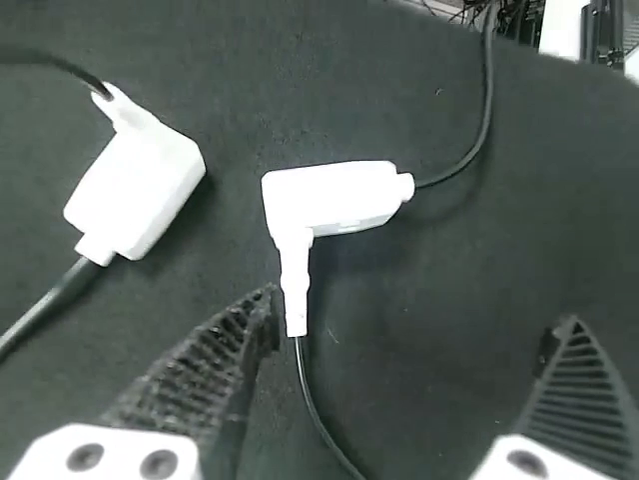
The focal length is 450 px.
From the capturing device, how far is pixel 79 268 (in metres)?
0.165

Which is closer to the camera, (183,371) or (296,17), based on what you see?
(183,371)

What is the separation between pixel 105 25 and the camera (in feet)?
0.624

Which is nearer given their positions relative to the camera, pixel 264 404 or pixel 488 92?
pixel 264 404

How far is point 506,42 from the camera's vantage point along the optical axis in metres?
0.198

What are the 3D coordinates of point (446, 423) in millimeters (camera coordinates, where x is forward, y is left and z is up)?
(161, -47, -67)

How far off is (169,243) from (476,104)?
5.31 inches

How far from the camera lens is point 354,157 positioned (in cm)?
18.2

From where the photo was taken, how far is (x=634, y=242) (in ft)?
0.598

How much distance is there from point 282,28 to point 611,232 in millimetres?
158

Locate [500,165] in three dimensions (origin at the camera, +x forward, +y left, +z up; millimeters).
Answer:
(184, -76, 27)

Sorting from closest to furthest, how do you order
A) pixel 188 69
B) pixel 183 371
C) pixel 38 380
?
pixel 183 371 < pixel 38 380 < pixel 188 69

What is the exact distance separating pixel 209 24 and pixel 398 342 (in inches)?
5.91

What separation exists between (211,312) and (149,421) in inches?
3.23

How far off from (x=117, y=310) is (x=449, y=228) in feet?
0.416

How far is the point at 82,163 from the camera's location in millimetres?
176

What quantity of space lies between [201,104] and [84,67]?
0.165ft

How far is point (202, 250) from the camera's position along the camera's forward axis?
16.9 centimetres

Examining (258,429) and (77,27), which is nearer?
(258,429)

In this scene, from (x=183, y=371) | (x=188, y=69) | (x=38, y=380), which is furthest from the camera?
(x=188, y=69)

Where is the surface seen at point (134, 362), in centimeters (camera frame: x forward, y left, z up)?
(15.9, 6.3, -4.5)

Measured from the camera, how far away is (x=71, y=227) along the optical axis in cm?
16.9

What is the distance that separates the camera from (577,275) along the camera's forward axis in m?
0.176
